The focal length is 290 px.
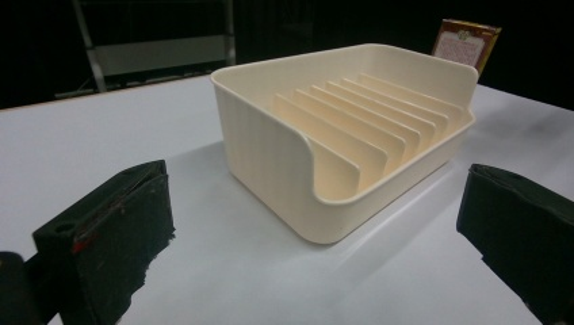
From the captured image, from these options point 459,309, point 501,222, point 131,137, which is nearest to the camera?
point 501,222

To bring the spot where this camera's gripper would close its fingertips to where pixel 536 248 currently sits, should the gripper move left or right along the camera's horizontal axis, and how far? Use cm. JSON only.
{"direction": "right", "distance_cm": 4.6}

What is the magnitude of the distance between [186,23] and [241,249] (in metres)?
1.75

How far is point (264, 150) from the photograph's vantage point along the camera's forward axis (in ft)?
0.66

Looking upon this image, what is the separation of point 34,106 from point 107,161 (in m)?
0.19

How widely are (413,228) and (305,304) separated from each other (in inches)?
4.39

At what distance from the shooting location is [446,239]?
22.6cm

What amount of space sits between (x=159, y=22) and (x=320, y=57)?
5.199 feet

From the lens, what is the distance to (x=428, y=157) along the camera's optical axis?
0.796 ft

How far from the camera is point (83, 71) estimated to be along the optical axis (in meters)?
1.49

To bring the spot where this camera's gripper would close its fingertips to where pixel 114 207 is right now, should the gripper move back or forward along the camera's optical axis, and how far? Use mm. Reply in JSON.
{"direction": "back", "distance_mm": 46}

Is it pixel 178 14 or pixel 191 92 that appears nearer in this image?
pixel 191 92

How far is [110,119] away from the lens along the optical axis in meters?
0.35

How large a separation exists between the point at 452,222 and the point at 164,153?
0.28 m

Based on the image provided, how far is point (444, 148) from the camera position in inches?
10.23

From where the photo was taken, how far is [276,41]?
6.852 feet

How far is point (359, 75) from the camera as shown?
13.83 inches

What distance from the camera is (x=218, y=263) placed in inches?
7.81

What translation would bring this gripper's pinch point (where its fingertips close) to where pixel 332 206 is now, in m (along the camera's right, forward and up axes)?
(0.018, 0.066, -0.019)

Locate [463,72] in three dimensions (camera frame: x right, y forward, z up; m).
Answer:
(0.174, 0.287, 0.089)

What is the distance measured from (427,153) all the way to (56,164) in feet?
1.09

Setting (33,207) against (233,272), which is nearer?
(233,272)

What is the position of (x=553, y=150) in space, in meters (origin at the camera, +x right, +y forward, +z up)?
(0.318, 0.349, 0.014)

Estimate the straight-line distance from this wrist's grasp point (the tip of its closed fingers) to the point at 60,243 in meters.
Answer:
0.08

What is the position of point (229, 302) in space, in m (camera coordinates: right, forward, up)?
(-0.035, 0.176, -0.084)

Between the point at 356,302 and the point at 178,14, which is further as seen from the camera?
the point at 178,14

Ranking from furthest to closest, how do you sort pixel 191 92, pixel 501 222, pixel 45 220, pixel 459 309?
pixel 191 92
pixel 45 220
pixel 459 309
pixel 501 222
